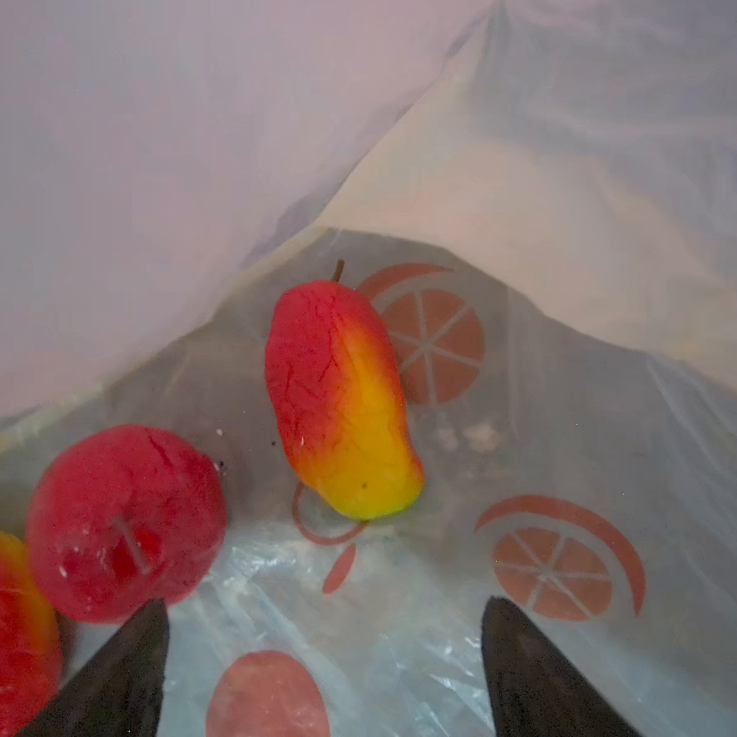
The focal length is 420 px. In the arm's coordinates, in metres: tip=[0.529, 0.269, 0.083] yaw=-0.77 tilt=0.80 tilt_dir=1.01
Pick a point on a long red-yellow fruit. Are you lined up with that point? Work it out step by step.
Long red-yellow fruit: at (340, 408)
Spot straight below the gripper: (361, 576)
Gap right in the picture ≈ -0.001 m
Gap up in the picture ≈ 0.052 m
Picture right, in the arm's axes = (cos(yaw), sin(yaw)) = (cos(-0.77), sin(-0.77)) = (0.718, -0.696)
Picture up, in the arm's axes = (-sin(yaw), cos(yaw)) = (0.696, 0.718)
Move = gap right * picture right + gap up * picture up = -0.001 * (0.718, -0.696) + 0.052 * (0.696, 0.718) = (0.035, 0.038) m
Goal = tip + move = (0.529, 0.269) + (0.035, 0.038) = (0.564, 0.307) m
Distance to move = sqrt(0.035^2 + 0.038^2) = 0.052 m
Lined up (within 0.02 m)? 0.052 >= 0.02, so no
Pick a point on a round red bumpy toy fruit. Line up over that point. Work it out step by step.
Round red bumpy toy fruit: at (121, 522)
Spot straight below the gripper: (361, 576)
Gap right in the picture ≈ -0.073 m
Gap up in the picture ≈ 0.017 m
Picture right, in the arm's axes = (cos(yaw), sin(yaw)) = (cos(-0.77), sin(-0.77)) = (0.718, -0.696)
Picture up, in the arm's axes = (-sin(yaw), cos(yaw)) = (0.696, 0.718)
Move = gap right * picture right + gap up * picture up = -0.073 * (0.718, -0.696) + 0.017 * (0.696, 0.718) = (-0.041, 0.063) m
Goal = tip + move = (0.529, 0.269) + (-0.041, 0.063) = (0.488, 0.332) m
Distance to move = sqrt((-0.041)^2 + 0.063^2) = 0.075 m
Lined up before the move (within 0.02 m)? 0.075 >= 0.02, so no
